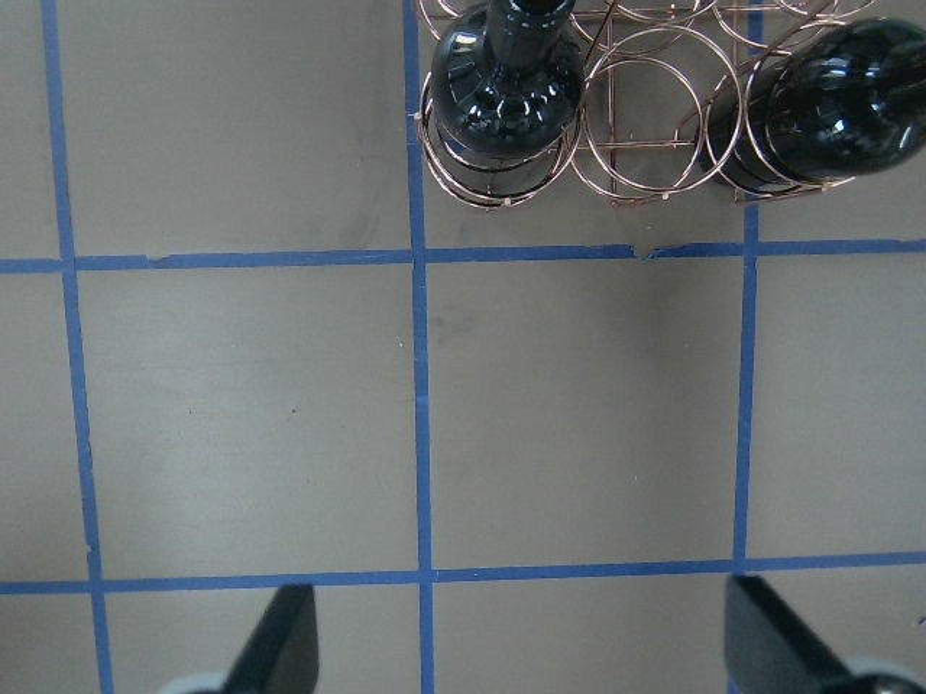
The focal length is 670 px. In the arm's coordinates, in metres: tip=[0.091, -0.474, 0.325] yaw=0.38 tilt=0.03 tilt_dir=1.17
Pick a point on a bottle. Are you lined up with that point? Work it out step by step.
Bottle: at (507, 65)
Where the gripper would land: (475, 394)
Offset right in the picture ≈ 0.009 m
Offset up in the picture ≈ 0.163 m
Picture right, in the arm's axes = (cos(yaw), sin(yaw)) = (cos(0.38), sin(0.38)) = (0.929, 0.371)
Picture up, in the arm's axes = (-sin(yaw), cos(yaw)) = (-0.371, 0.929)
Move = offset right × picture right + offset up × picture up = 0.009 × (0.929, 0.371) + 0.163 × (-0.371, 0.929) = (-0.052, 0.155) m
Target = tip + move = (0.091, -0.474) + (-0.052, 0.155) = (0.039, -0.319) m
Length of the move = √((-0.052)² + 0.155²) = 0.163 m
Lined up (within 0.02 m)? 0.163 ≥ 0.02, so no
